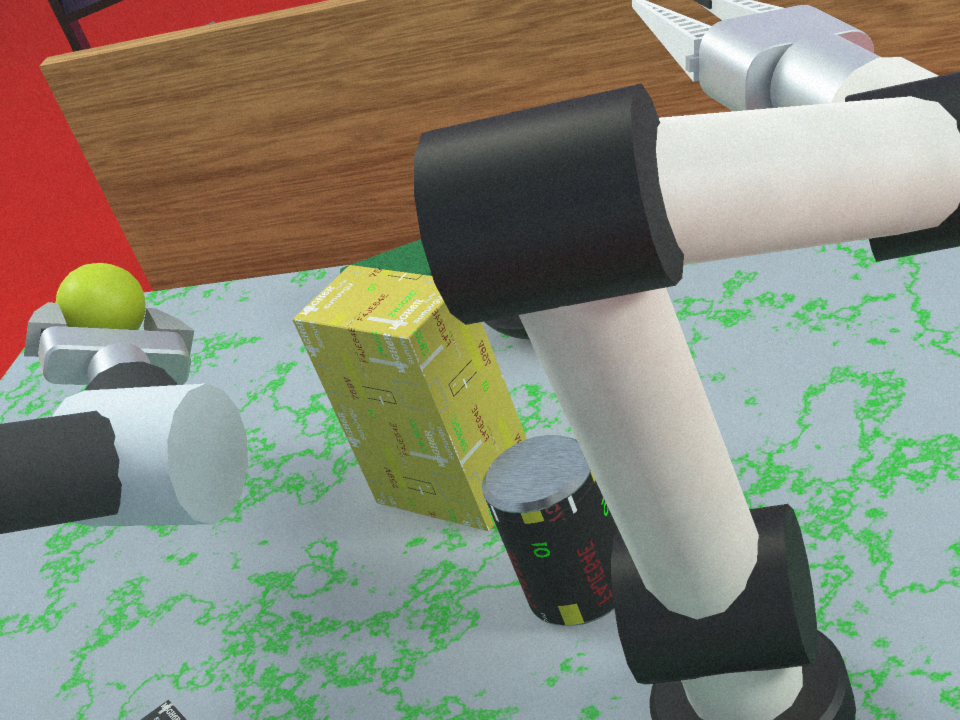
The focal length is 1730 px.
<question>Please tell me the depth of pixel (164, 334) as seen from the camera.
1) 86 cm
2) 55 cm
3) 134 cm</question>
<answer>3</answer>
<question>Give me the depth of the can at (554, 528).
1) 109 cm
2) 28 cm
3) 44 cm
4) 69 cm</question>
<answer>1</answer>
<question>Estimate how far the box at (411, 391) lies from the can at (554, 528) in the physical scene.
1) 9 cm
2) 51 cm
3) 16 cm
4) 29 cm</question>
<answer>3</answer>
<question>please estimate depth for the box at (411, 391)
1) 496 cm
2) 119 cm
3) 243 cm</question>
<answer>2</answer>
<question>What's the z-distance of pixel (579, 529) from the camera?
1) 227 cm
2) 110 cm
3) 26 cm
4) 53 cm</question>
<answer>2</answer>
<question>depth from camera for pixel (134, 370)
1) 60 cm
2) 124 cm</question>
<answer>2</answer>
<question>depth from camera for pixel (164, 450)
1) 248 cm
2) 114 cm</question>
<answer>2</answer>
